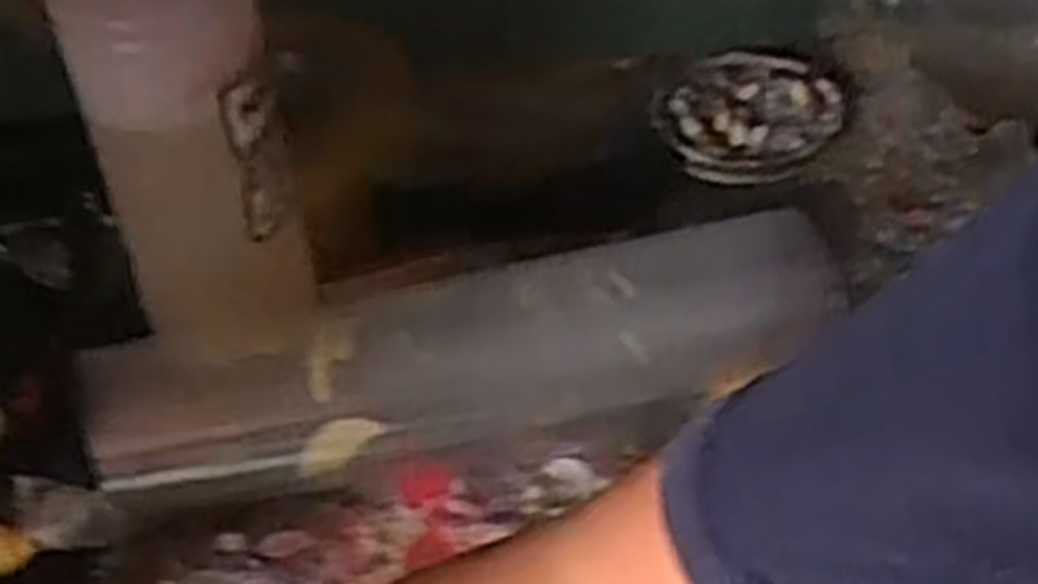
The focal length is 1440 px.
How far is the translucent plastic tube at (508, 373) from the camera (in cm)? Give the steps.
Edge pixels: (84, 446), (844, 285)
Physical span ≈ 33.3 cm
Span in pixels = √((844 - 84)² + (446 - 285)²) = 777 px
Distance = focal length · physical span / span in pixels = 1440 · 33.3 / 777 = 61.7 cm
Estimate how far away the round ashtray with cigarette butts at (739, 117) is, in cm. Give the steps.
Edge pixels: (651, 117), (849, 117)
Physical span ≈ 10.5 cm
Span in pixels = 849 - 651 = 198 px
Distance = focal length · physical span / span in pixels = 1440 · 10.5 / 198 = 76.4 cm
